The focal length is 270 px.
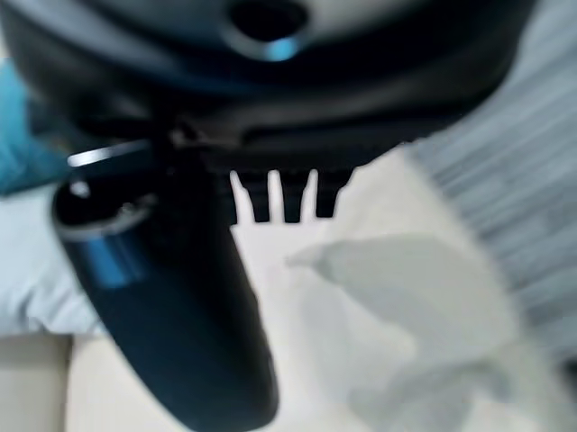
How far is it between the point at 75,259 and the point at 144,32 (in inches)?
1.76

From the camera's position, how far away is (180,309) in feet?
0.208

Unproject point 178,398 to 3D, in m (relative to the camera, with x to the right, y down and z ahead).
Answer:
(-0.031, 0.049, 0.077)

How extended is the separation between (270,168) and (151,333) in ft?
0.169

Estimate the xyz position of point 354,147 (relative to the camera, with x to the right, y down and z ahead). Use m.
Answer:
(0.017, -0.020, 0.069)

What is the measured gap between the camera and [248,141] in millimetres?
60

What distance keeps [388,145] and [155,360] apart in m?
0.079

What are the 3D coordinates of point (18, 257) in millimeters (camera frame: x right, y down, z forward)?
(-334, 40, 335)

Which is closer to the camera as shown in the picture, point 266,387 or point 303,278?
point 266,387

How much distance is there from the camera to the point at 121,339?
6.4 cm

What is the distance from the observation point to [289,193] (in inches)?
4.75

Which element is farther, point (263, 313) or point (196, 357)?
point (263, 313)

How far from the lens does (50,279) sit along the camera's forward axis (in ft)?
1.109

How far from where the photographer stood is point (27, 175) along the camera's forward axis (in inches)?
14.50

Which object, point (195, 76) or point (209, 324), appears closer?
point (195, 76)

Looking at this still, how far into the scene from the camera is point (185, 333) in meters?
0.066

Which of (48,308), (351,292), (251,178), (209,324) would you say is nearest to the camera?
(209,324)

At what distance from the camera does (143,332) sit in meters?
0.064

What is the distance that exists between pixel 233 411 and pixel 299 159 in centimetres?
7.9

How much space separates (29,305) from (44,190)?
16.4cm

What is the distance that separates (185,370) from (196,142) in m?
0.058

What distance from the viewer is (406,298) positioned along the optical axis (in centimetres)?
19.4

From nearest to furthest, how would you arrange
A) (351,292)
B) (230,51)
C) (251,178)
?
1. (230,51)
2. (251,178)
3. (351,292)
